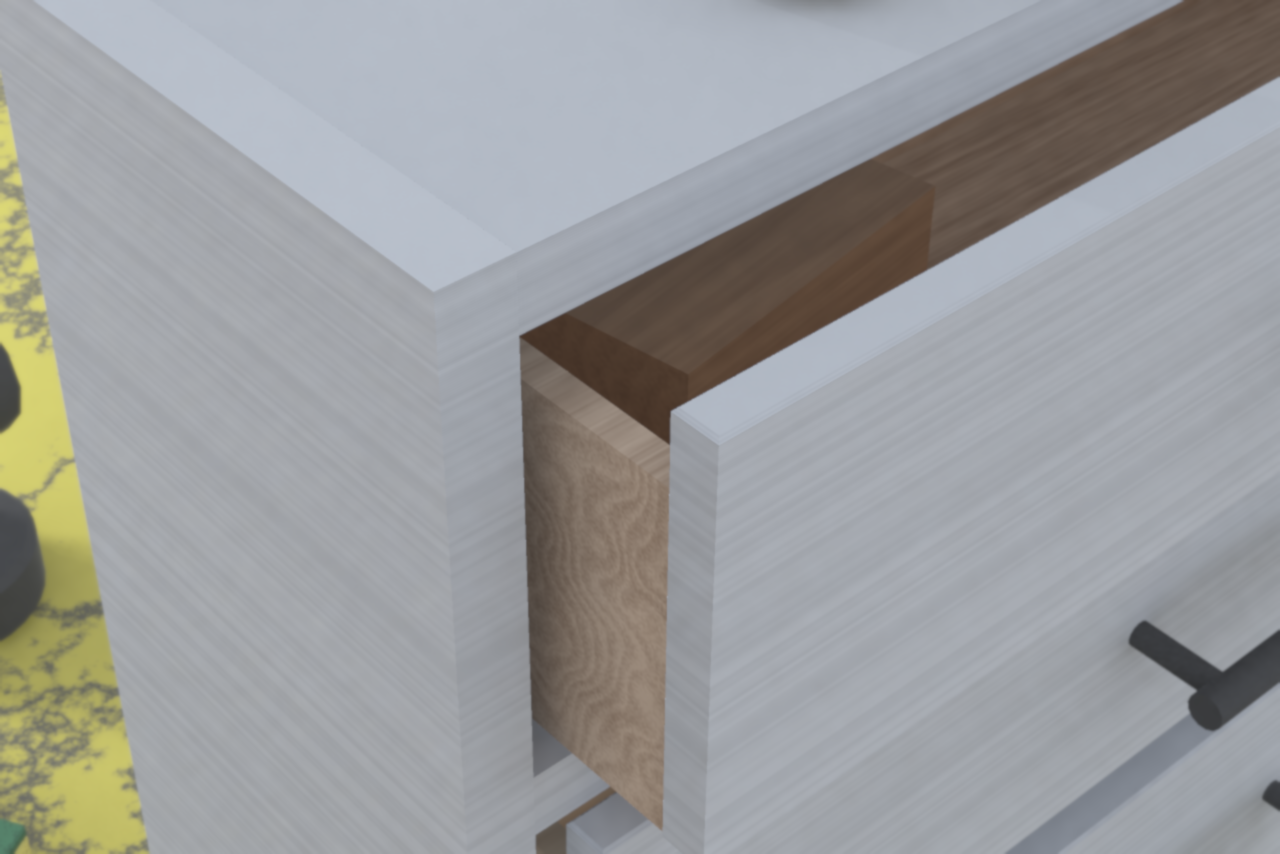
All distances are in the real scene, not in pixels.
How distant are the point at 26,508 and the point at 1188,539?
671mm

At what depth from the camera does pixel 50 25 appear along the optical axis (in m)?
0.460

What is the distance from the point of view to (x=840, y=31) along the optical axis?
45.5cm

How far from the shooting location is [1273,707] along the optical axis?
28.24 inches

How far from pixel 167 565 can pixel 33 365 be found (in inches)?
29.70

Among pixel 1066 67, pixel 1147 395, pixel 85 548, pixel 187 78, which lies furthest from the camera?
pixel 85 548

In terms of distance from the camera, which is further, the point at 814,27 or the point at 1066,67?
the point at 1066,67

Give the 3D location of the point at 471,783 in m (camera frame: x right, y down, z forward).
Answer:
(-0.034, 0.071, 0.464)

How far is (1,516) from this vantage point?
1110mm

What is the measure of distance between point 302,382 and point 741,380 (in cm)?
9.0

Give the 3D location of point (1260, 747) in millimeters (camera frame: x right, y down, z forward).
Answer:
(194, 100, 727)

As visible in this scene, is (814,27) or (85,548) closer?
(814,27)

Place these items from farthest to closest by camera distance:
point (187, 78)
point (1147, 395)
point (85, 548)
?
point (85, 548)
point (1147, 395)
point (187, 78)

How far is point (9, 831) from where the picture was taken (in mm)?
966

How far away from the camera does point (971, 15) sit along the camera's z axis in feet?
1.511

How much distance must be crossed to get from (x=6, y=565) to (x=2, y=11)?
64.6 cm

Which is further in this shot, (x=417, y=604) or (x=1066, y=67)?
(x=1066, y=67)

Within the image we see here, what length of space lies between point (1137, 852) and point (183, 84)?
40.1 cm

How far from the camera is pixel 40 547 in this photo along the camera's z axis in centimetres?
111.5

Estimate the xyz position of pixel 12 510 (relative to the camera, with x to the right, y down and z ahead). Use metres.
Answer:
(-0.300, 0.040, 1.113)

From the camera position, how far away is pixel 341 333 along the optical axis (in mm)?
419

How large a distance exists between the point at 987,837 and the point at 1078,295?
0.219 metres

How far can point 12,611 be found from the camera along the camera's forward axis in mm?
1086
